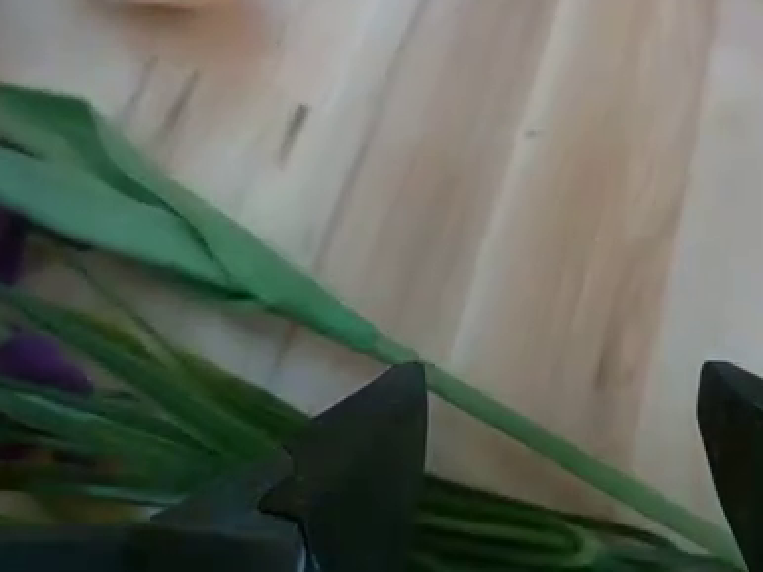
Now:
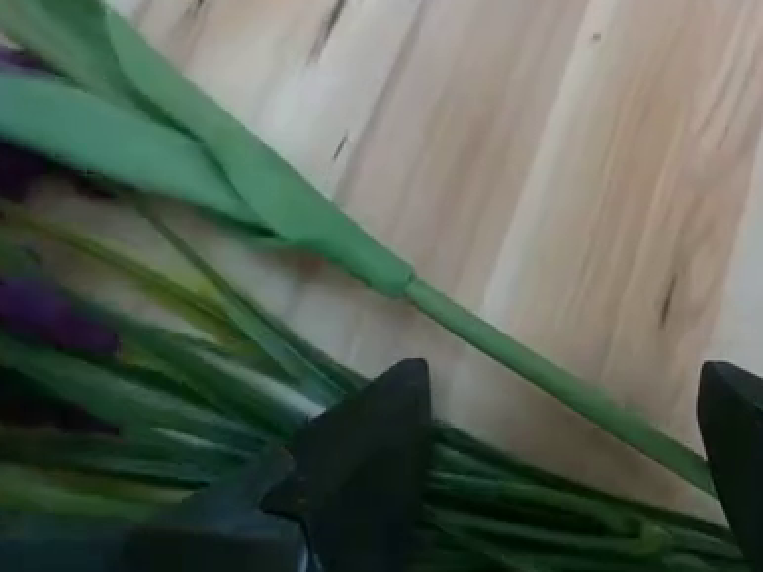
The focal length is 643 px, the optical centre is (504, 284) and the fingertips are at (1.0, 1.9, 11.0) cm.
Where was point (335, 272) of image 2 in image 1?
[308, 335]
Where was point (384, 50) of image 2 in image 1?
[345, 149]
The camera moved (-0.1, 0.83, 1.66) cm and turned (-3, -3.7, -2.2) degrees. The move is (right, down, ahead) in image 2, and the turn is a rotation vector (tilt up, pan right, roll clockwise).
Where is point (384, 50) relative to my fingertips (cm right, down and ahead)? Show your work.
Same point in image 1: (345, 149)
Lens distortion: small
Without the rotation = (345, 149) rotated by (3, 3.7, 2.2) degrees = (393, 110)
Shift in y = 110 - 50 = 60 px
Pixels from centre = 110 - 284 = -174 px
Depth = (focal length * move down - pixels from centre * move ahead) / shift = (643 * 0.83 - (-174) * 1.66) / 60 = (533.69 - (-288.84)) / 60 = 822.53 / 60 = 13.7 cm
Right of the camera = (x - centre x) * depth / focal length = (384 - 504) * 13.7 / 643 = -2.6 cm
Down from the camera = (y - centre y) * depth / focal length = (50 - 284) * 13.7 / 643 = -5.0 cm
Offset = (right, down, depth) - fingertips = (-2.6, -5.0, 13.7) - (1.0, 1.9, 11.0) = (-3.6, -6.9, 2.7) cm
Between the fingers? no
